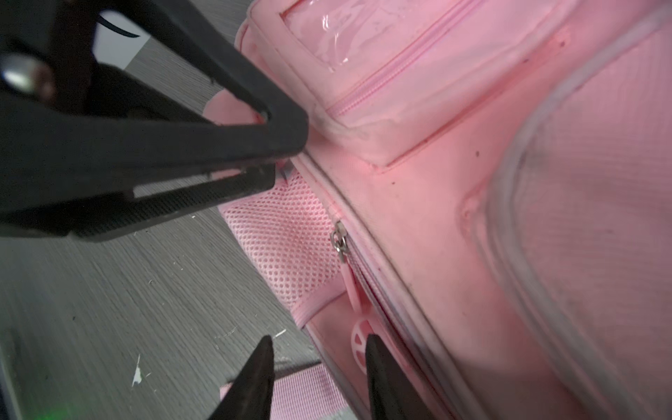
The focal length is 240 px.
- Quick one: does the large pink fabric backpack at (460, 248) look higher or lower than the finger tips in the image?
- In the image, the large pink fabric backpack at (460, 248) appears higher than the finger tips.
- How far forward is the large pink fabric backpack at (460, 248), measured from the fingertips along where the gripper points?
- Moving straight along its axis, the tool tip reaches the level of the large pink fabric backpack after 14 millimetres.
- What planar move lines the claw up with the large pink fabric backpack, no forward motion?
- Getting the TCP in line with the large pink fabric backpack takes 55 millimetres to the right and 34 millimetres up.
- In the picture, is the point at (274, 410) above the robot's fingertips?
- No.
